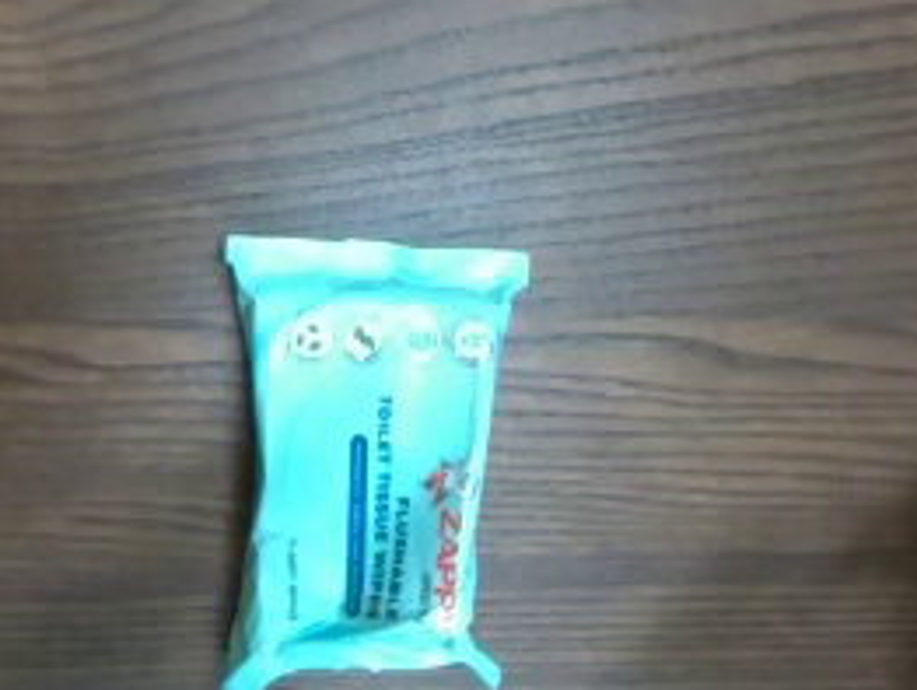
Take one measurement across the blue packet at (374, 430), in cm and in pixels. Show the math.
Actual size ≈ 11.8 cm
Edge pixels: (371, 669), (378, 242)
Apparent size = √((378 − 371)² + (669 − 242)²) = 427 px
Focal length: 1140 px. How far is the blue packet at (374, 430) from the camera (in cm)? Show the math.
Distance = focal length × actual size ÷ apparent size = 1140 × 11.8 ÷ 427 = 31.5 cm
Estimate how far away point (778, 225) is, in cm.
36.6
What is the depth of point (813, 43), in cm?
37.3
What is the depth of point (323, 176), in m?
0.346
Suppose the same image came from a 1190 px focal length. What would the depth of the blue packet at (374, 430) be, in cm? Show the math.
Distance = focal length × actual size ÷ apparent size = 1190 × 11.8 ÷ 427 = 32.9 cm
